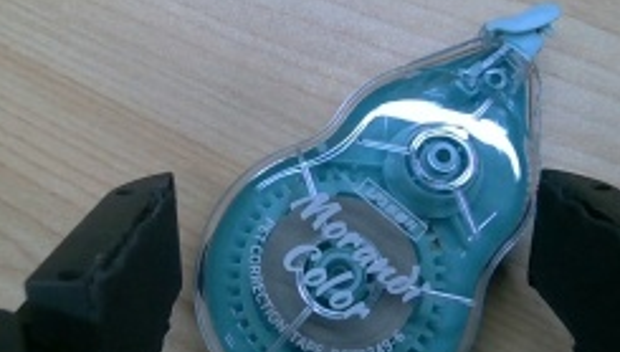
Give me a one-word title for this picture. Stationery
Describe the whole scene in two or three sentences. A clear-cased teal correction tape dispenser printed with "Morandi Color" rests on a pale wood-grain surface. Black gripper fingers show at the left and right edges of the view. Nothing else is clearly visible on the surface.
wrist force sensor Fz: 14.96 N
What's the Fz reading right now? 14.96 N
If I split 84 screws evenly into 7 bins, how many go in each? Each bin gets 12 screws.
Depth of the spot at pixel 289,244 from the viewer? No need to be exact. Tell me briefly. Roughly 4 in from the viewpoint.
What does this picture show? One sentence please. A teal see-through correction tape dispenser lies on a light wood surface between two black gripper fingers.
